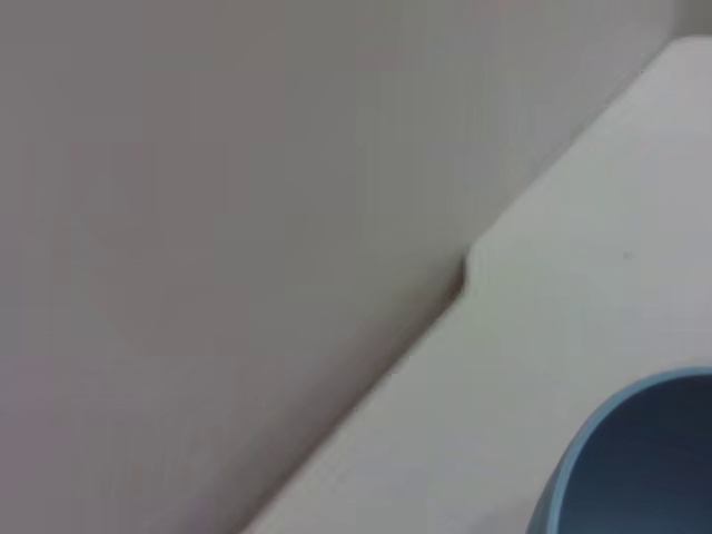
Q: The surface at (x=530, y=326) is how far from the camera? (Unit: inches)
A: 16.1 in
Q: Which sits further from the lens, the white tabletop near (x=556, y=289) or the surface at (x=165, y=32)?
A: the white tabletop near (x=556, y=289)
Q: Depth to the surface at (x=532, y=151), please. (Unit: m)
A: 0.523 m
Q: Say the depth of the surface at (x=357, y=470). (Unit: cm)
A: 35.7 cm
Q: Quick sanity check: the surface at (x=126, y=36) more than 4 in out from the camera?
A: yes
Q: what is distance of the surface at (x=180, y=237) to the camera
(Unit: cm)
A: 30.0 cm
